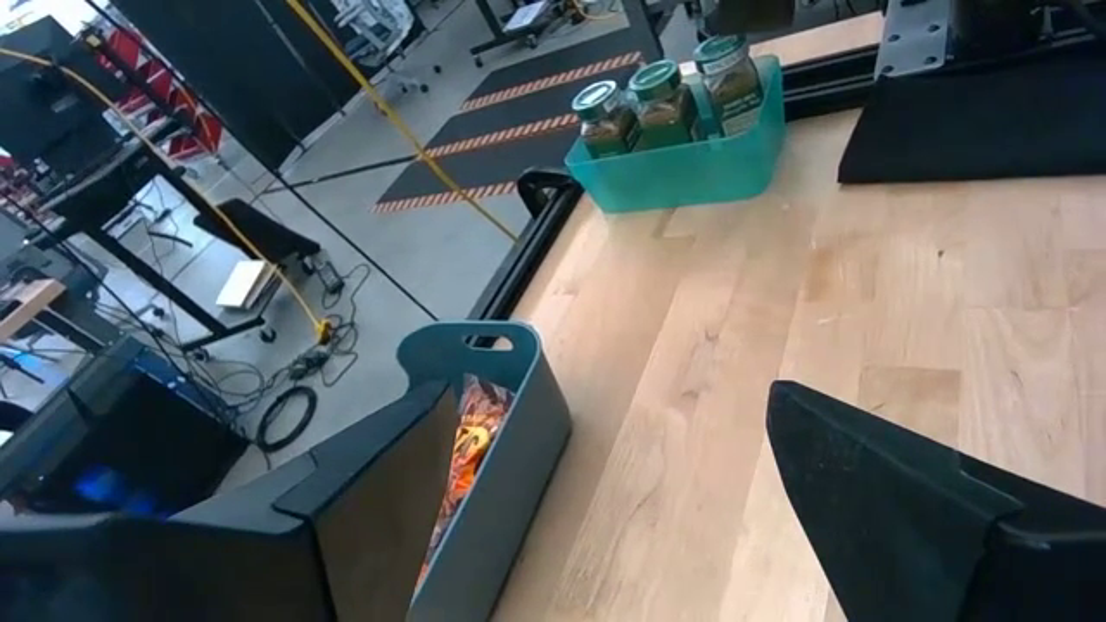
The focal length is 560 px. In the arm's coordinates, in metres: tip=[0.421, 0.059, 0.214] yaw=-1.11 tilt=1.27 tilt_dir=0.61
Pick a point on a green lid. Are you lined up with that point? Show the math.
Green lid: at (654, 80)
Spot straight below the gripper: below the picture
Gap right in the picture ≈ 0.038 m
Gap up in the picture ≈ 0.420 m
Picture right, in the arm's axes = (cos(yaw), sin(yaw)) = (cos(-1.11), sin(-1.11)) = (0.445, -0.896)
Picture up, in the arm's axes = (-sin(yaw), cos(yaw)) = (0.896, 0.445)
Move = gap right × picture right + gap up × picture up = 0.038 × (0.445, -0.896) + 0.420 × (0.896, 0.445) = (0.393, 0.153) m
Goal = tip + move = (0.421, 0.059) + (0.393, 0.153) = (0.814, 0.212) m
Distance to move = √(0.393² + 0.153²) = 0.422 m
Lined up (within 0.02 m)? 0.422 ≥ 0.02, so no
